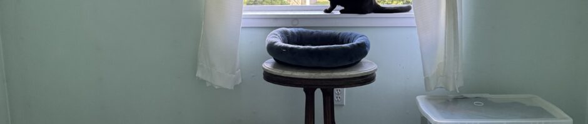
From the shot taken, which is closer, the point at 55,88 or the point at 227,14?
the point at 227,14

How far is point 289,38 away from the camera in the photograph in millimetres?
1841

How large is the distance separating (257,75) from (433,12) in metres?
0.69

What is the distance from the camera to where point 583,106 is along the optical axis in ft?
6.44

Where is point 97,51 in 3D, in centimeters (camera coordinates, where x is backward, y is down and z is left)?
(-206, -4, 75)

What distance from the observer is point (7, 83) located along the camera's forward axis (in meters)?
2.13

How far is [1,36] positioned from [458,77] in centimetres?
170

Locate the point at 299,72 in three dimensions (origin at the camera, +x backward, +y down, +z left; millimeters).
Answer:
(-1591, 30, -18)

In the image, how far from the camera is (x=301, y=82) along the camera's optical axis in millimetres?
1586

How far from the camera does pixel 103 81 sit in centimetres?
210

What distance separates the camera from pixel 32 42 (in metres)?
2.07

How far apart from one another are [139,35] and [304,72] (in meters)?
0.76

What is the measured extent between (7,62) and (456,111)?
1.69 meters

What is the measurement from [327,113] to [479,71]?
62cm

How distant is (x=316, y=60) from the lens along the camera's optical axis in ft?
5.22

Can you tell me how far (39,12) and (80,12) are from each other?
16 centimetres

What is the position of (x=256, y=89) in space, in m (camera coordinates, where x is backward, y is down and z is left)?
(-2.06, 0.10, 0.14)

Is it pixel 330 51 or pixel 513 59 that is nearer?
pixel 330 51

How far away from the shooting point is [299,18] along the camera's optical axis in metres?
1.95

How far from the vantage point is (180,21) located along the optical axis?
1980mm
